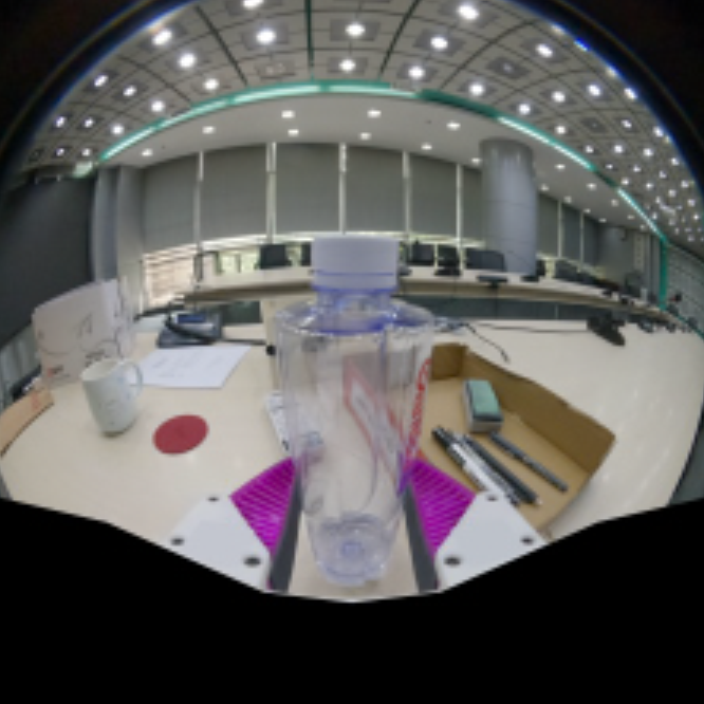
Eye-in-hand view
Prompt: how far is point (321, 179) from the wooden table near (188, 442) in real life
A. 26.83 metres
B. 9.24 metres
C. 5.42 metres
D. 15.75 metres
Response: C. 5.42 metres

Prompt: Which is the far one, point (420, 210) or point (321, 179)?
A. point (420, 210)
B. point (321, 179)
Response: A. point (420, 210)

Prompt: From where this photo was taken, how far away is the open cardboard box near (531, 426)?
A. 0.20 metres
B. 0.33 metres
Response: B. 0.33 metres

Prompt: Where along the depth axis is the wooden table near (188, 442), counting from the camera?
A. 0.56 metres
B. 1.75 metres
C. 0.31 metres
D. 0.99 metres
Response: C. 0.31 metres

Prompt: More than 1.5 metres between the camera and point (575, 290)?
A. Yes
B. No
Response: A. Yes

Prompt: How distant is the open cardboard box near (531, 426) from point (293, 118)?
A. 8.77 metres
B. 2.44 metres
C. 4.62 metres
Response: C. 4.62 metres

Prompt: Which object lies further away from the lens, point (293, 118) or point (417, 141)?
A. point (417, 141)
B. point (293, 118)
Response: A. point (417, 141)

